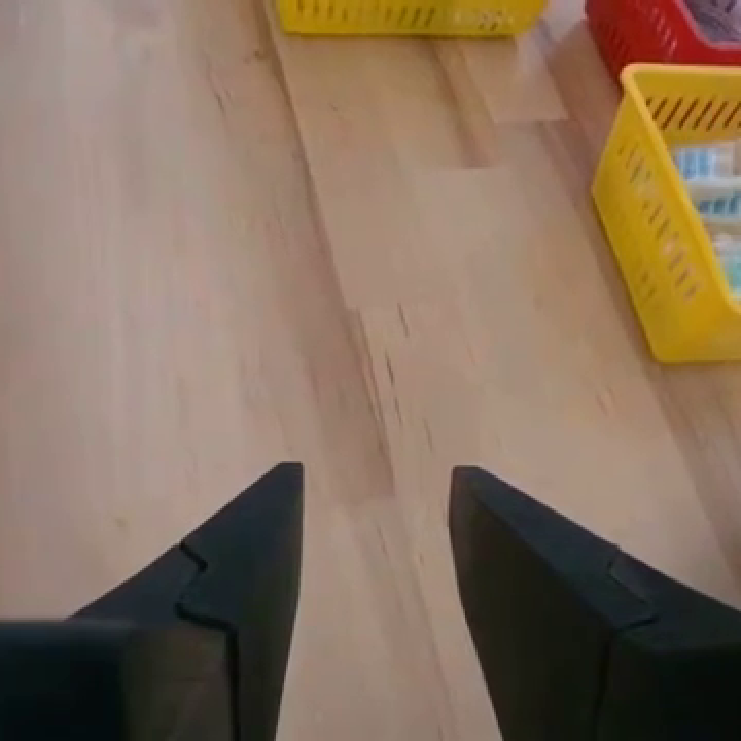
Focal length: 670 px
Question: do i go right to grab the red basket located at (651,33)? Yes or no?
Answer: Yes.

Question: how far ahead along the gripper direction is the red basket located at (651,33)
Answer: 242 millimetres.

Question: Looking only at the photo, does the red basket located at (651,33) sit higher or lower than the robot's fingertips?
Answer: Higher.

